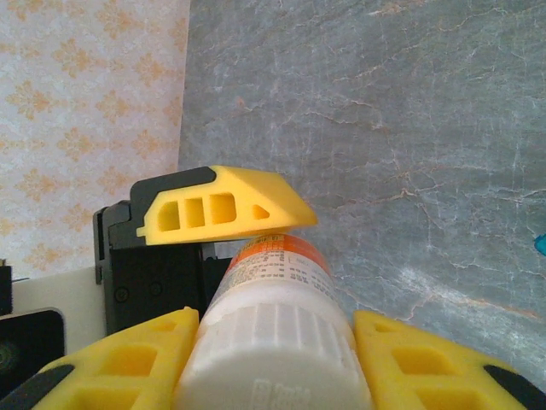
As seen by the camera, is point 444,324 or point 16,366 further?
point 444,324

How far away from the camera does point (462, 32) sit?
253 mm

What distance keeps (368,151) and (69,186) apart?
54.2 cm

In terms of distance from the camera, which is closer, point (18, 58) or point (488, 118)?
point (488, 118)

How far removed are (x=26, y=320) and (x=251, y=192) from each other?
0.082 m

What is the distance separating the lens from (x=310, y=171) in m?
0.386

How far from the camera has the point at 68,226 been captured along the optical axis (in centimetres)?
62.7

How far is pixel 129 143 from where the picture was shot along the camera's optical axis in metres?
0.642

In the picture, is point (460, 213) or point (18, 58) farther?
point (18, 58)

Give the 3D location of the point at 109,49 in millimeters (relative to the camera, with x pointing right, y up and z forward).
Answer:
(-283, 258, 561)

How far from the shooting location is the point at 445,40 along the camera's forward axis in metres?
0.263

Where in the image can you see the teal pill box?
(541,243)

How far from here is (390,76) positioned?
0.987 feet

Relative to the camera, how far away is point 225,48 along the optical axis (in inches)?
18.95

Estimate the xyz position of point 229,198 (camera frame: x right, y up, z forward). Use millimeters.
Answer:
(-17, 1, 120)

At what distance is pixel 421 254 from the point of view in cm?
29.8

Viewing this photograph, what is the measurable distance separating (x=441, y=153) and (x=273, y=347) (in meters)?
0.261

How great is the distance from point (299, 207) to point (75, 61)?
1.914 ft
